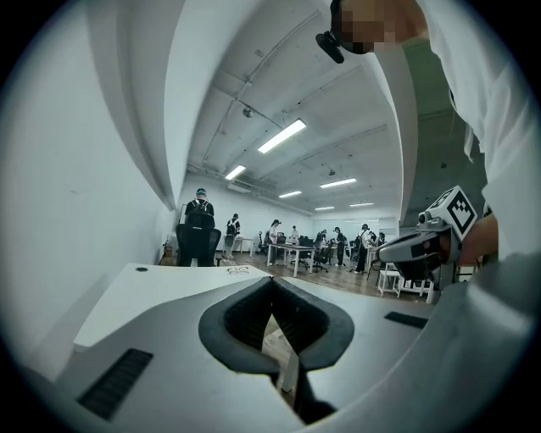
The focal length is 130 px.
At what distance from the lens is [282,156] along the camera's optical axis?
3.380 meters

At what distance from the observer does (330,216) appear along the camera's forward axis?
5.344 meters

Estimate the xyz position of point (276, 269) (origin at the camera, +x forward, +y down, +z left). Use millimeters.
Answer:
(3631, 1566, -166)

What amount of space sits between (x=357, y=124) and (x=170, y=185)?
3329 millimetres

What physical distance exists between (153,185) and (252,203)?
435.0 cm

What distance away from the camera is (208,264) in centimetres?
141.0

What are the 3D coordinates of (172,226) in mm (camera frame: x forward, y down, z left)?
(3801, 364, 3423)

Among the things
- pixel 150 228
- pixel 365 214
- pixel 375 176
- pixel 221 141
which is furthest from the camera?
pixel 365 214

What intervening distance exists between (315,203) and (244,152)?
3.768 meters

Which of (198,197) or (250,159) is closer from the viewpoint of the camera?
(198,197)

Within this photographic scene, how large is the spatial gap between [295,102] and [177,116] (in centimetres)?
188.3

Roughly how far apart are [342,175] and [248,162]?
10.423 feet

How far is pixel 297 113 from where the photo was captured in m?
1.924

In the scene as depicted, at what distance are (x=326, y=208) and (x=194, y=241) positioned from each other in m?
5.476

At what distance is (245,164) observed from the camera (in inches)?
154.95

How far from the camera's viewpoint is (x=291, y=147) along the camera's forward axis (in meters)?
2.927

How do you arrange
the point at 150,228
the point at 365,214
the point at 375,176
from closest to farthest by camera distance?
the point at 150,228 < the point at 375,176 < the point at 365,214

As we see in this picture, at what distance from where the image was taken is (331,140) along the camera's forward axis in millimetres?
2486

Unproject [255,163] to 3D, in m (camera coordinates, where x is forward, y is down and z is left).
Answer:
(3.877, -1.683, 0.470)

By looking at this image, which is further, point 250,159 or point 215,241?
point 250,159

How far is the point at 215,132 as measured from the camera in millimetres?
2359

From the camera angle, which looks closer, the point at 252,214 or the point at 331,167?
the point at 331,167

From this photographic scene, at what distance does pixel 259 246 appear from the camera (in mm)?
5481
